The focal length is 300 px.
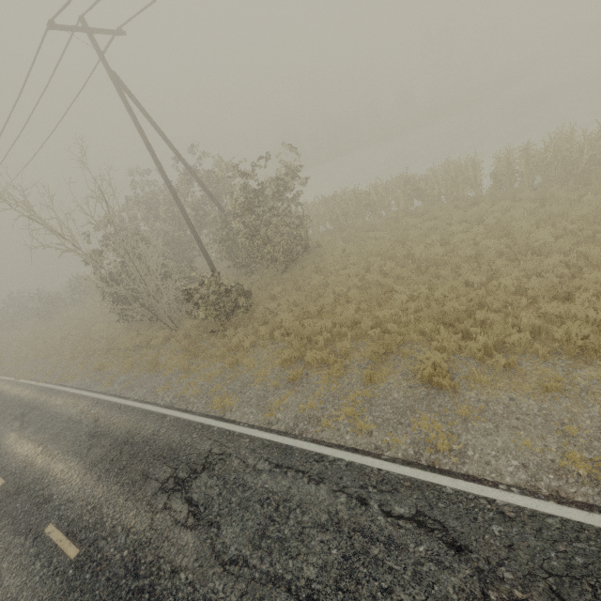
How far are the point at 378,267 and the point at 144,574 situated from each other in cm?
1135

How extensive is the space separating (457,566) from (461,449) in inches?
74.3

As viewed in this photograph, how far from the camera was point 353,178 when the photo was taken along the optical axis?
3047 centimetres

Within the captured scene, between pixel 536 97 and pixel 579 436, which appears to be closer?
pixel 579 436

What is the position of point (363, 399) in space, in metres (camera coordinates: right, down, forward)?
(1.56, 2.45, 7.42)

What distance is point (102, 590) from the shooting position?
5.78 m

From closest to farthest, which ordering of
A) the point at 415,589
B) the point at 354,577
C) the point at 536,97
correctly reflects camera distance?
the point at 415,589 → the point at 354,577 → the point at 536,97

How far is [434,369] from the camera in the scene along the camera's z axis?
23.4 ft

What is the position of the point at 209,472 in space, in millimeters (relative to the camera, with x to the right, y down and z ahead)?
(-2149, 4086, 7125)

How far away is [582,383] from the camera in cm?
576

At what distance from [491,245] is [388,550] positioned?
980 centimetres

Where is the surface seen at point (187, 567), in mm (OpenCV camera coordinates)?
(-2083, 4918, 5531)

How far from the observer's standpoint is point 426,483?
5.25 meters

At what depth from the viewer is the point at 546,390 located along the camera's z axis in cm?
585

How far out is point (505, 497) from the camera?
4680 millimetres

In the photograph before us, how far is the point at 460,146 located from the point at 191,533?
29244 millimetres

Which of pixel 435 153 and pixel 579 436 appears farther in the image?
pixel 435 153

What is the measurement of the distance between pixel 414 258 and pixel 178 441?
34.2ft

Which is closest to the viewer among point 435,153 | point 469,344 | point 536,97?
point 469,344

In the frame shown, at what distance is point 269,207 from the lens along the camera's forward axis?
567 inches

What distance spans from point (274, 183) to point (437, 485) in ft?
41.1

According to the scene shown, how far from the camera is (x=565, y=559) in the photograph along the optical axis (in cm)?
389
